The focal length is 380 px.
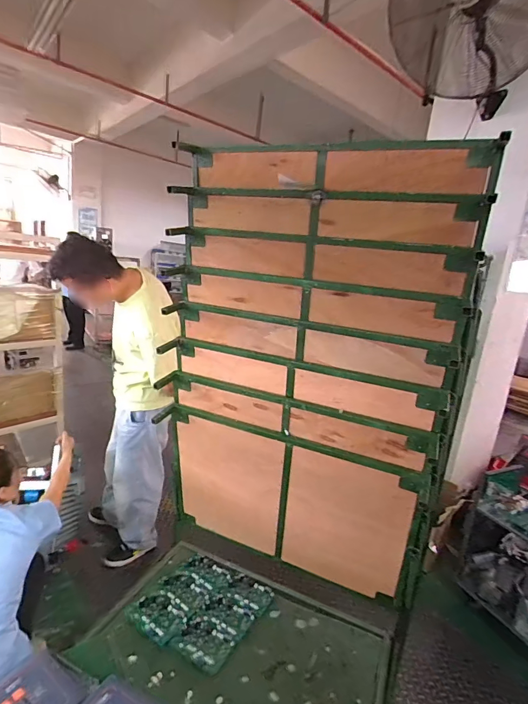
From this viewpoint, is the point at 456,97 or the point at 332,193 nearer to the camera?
the point at 332,193

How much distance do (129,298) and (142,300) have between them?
60mm

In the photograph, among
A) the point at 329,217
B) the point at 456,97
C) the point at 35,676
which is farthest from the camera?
the point at 456,97

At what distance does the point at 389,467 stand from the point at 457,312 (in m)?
0.455

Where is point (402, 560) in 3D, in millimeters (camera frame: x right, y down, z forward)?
(415, 626, 1154)

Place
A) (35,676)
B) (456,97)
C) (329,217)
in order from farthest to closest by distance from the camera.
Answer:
1. (456,97)
2. (329,217)
3. (35,676)

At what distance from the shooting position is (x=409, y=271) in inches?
41.13

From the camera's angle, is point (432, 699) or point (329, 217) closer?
point (329, 217)

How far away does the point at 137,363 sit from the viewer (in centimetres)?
165.4

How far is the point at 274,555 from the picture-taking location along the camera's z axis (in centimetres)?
137.9

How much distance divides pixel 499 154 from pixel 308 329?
62.6 cm

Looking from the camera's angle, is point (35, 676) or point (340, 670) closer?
point (35, 676)

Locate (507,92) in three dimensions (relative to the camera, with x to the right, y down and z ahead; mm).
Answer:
(1287, -1370, 2029)

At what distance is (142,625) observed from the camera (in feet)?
4.071

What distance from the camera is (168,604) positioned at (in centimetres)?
131.3

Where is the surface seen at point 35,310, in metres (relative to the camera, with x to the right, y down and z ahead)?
(-1.317, -0.242, 2.219)

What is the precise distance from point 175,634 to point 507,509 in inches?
54.89

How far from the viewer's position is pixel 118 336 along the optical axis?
64.89 inches

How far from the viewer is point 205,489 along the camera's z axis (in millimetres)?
1447

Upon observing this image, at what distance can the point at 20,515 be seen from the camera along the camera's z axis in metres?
1.263

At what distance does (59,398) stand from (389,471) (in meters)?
2.243

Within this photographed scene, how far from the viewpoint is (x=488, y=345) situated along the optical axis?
2.227 meters

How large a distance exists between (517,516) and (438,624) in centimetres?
61.7
